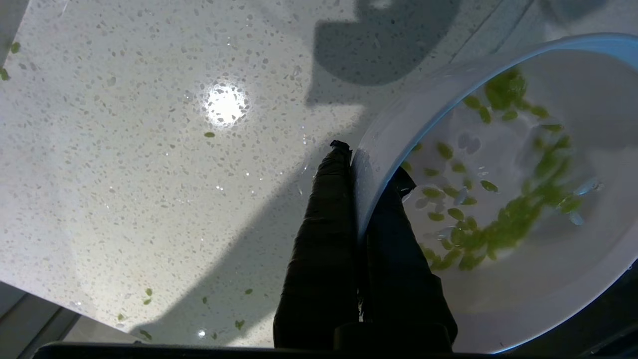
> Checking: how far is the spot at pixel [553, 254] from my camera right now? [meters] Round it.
0.16m
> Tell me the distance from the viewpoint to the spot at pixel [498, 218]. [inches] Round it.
7in
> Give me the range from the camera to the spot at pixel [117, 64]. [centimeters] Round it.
23cm
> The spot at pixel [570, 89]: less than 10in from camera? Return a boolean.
True
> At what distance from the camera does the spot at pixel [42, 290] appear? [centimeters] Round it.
31cm
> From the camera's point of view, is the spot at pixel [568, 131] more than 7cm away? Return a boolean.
True
